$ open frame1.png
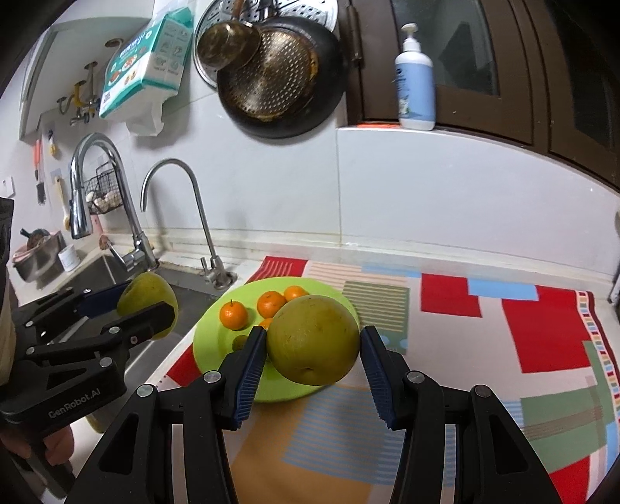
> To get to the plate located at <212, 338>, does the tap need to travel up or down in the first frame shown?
down
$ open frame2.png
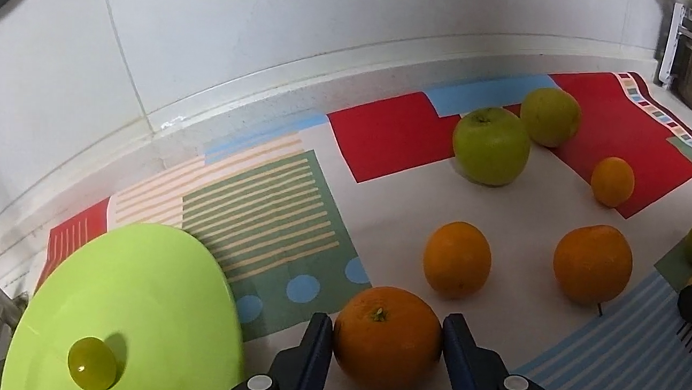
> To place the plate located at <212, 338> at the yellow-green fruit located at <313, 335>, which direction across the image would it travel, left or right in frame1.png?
right
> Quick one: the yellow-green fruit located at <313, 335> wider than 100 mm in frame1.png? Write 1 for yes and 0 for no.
0
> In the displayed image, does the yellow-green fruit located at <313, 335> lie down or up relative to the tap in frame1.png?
down
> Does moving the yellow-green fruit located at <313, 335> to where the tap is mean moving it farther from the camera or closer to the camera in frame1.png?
farther
